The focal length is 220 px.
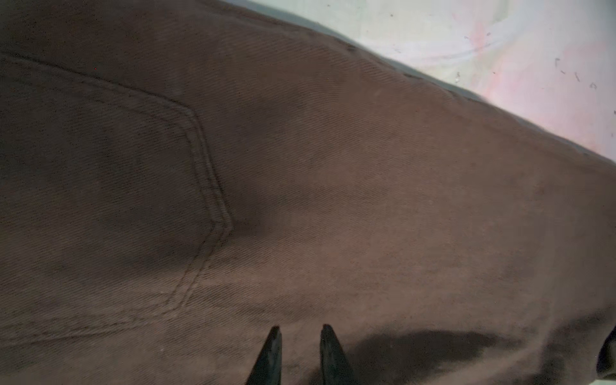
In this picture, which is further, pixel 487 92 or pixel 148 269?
pixel 487 92

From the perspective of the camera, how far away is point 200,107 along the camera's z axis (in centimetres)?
11.9

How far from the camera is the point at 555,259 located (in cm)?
21.2

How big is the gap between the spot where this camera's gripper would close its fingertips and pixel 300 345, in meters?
0.068

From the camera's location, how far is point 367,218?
0.151 metres

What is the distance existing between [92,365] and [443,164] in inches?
9.88

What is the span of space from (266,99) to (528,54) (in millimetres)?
226

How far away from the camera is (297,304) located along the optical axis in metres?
0.146

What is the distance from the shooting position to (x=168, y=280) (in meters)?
0.124

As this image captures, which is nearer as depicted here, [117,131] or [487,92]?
[117,131]

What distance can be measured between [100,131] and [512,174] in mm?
294

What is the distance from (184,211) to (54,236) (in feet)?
0.207

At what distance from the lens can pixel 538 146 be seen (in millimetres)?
188

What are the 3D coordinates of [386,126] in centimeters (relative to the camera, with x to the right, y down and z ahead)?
(5.9, -5.2, 14.8)

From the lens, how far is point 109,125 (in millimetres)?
110

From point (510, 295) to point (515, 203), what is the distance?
8.1 centimetres

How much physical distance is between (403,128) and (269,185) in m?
0.102

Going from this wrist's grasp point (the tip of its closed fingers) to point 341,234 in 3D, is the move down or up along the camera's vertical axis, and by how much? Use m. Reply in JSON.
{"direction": "up", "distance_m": 0.034}

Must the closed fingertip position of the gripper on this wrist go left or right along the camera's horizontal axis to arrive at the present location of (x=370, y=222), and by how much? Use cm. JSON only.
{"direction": "right", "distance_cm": 5.0}

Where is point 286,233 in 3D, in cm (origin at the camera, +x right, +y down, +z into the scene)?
(-0.9, 1.5, 13.8)

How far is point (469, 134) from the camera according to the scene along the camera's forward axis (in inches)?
6.62

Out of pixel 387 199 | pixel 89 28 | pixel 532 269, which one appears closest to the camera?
pixel 89 28

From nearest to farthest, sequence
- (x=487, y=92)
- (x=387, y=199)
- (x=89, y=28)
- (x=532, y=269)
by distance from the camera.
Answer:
(x=89, y=28) → (x=387, y=199) → (x=487, y=92) → (x=532, y=269)

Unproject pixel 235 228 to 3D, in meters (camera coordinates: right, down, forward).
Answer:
(-0.040, 0.012, 0.133)

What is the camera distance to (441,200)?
0.167 meters

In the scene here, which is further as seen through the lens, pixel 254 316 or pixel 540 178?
pixel 540 178

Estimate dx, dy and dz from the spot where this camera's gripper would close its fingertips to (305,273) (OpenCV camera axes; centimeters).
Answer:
(0.4, -1.0, 5.0)
